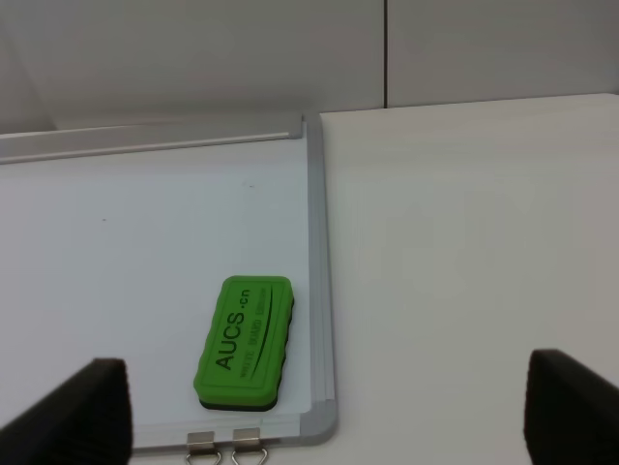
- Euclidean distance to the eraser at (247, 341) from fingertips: 0.311 m
